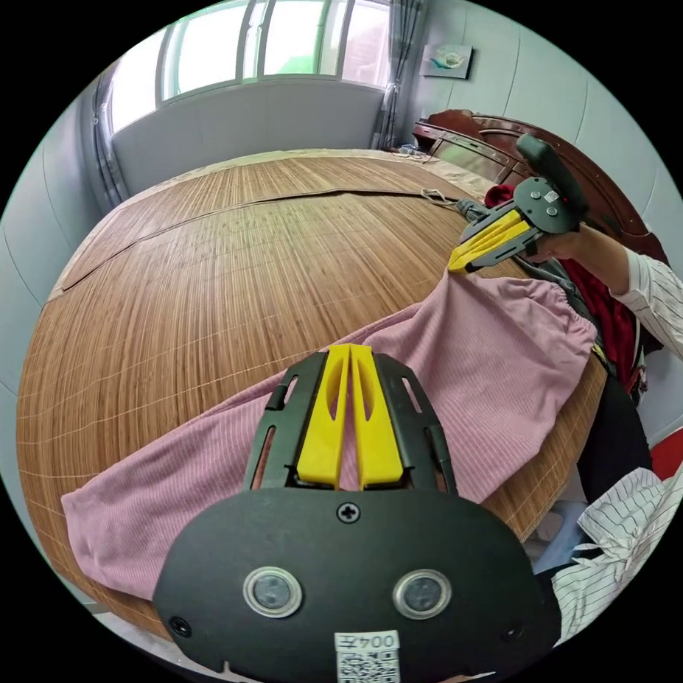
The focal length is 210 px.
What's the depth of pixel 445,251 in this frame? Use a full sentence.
Pixel 445,251 has a depth from the camera of 40.5 centimeters.
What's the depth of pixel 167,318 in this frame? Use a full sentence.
Pixel 167,318 has a depth from the camera of 24.5 centimeters.
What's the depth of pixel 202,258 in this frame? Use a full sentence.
Pixel 202,258 has a depth from the camera of 32.0 centimeters.
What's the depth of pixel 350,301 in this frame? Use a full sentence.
Pixel 350,301 has a depth from the camera of 28.8 centimeters.
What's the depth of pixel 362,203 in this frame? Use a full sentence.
Pixel 362,203 has a depth from the camera of 49.0 centimeters.
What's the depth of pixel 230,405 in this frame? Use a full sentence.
Pixel 230,405 has a depth from the camera of 18.6 centimeters.
